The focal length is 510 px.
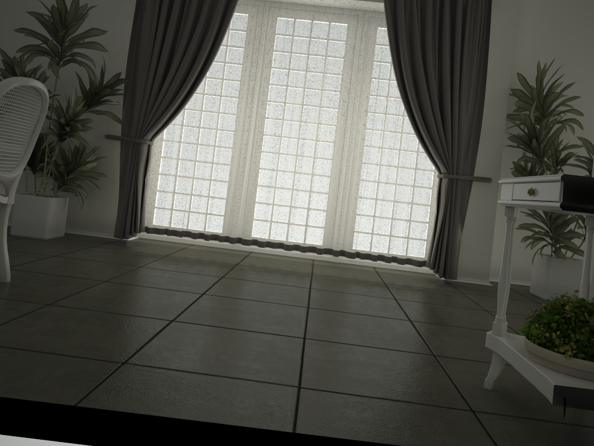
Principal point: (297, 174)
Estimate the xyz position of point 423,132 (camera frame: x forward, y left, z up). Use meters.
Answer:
(4.46, -1.10, 0.37)

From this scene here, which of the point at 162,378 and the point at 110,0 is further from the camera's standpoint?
the point at 110,0

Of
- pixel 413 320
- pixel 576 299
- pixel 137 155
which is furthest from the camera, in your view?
pixel 137 155

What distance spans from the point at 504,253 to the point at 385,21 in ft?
10.8

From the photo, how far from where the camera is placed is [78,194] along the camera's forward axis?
4.61 meters

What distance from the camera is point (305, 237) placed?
468 centimetres

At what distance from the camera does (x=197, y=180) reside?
15.9 ft

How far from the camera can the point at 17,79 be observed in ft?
7.94

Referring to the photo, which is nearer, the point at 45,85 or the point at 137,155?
the point at 137,155

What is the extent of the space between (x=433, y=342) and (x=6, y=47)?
475 cm

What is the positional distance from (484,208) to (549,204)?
3.32m

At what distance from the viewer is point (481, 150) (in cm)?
474

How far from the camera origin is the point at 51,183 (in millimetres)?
4918

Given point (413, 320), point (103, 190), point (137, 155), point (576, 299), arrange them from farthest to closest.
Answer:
point (103, 190) > point (137, 155) > point (413, 320) > point (576, 299)

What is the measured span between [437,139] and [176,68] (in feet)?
7.89

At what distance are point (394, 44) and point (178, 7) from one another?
1.98 meters

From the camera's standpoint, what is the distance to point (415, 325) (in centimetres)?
282

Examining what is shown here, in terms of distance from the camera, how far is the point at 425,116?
450 cm

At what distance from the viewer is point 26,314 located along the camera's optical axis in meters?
2.20

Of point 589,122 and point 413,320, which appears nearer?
point 413,320

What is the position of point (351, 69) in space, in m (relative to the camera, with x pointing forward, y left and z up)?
(4.77, -0.51, 0.98)

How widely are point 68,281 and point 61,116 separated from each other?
194cm

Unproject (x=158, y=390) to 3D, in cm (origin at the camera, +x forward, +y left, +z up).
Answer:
(159, 43, -67)
